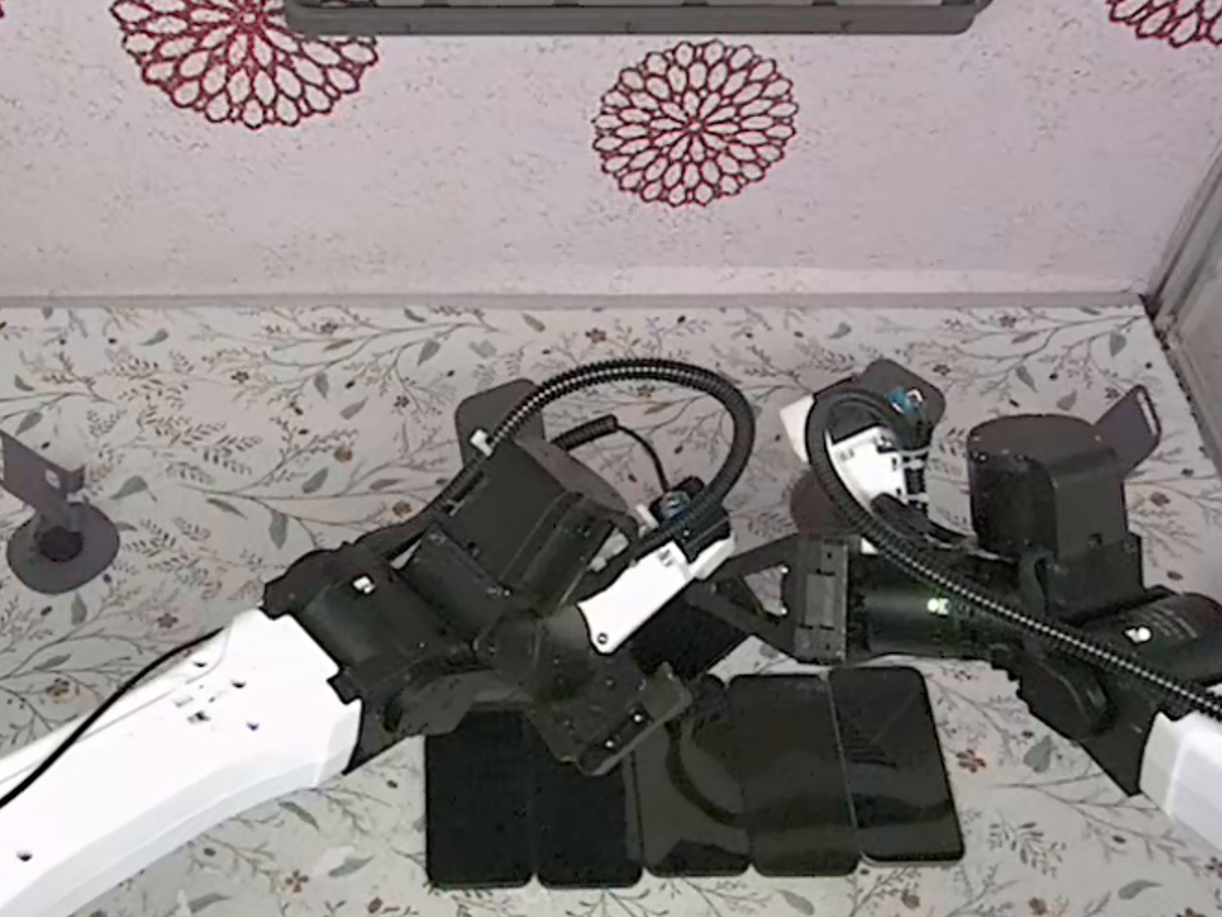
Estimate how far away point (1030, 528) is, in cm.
63.2
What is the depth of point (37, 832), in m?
0.465
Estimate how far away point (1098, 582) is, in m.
0.624
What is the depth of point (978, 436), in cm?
64.3
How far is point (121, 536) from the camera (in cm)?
108.1
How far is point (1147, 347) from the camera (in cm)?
122.3
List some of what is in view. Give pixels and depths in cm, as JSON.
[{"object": "black phone on purple stand", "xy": [480, 808], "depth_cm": 92.5}, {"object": "far left grey stand", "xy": [67, 543], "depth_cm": 106.4}]
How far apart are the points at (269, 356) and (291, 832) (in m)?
0.438
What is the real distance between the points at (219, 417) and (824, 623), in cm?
62.6
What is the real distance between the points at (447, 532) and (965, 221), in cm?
81.2
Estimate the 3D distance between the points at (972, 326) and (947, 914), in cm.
55.1
